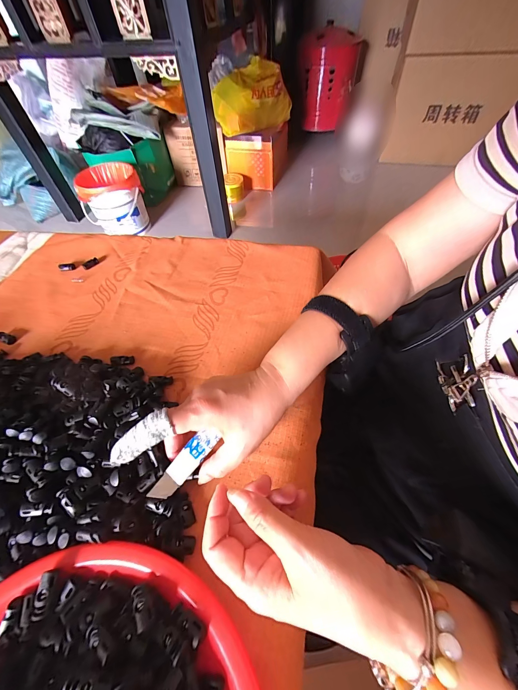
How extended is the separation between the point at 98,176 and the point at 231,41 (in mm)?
851

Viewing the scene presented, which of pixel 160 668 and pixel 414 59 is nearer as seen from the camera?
pixel 160 668

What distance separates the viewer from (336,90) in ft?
5.720

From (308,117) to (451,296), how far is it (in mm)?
2146

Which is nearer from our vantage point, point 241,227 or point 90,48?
point 90,48

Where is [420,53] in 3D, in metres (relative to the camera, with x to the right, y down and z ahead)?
(0.802, -1.454, 1.393)

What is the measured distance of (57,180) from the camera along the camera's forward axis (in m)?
1.389

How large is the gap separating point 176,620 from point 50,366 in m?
0.302

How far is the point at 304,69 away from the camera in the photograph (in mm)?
1726

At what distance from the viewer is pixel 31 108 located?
1565 millimetres

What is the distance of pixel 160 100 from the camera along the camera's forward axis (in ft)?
4.245

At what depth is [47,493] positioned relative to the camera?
0.808ft

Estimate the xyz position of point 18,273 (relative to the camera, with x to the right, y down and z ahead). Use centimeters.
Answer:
(-42.0, -12.5, 48.9)

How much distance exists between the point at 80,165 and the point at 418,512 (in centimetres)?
203.7

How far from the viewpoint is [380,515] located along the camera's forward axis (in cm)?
29.5

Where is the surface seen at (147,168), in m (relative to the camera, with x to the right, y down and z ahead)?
(-0.600, -0.944, 1.500)

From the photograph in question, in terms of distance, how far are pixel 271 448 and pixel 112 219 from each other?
4.571 feet

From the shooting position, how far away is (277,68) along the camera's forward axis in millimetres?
1381

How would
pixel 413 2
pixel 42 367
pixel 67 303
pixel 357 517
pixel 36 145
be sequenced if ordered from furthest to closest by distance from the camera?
pixel 413 2 → pixel 36 145 → pixel 67 303 → pixel 42 367 → pixel 357 517

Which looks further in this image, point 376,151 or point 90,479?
point 376,151

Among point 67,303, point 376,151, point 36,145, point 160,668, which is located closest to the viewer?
point 160,668

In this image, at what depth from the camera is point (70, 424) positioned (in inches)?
11.08

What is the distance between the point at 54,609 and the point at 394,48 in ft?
9.176
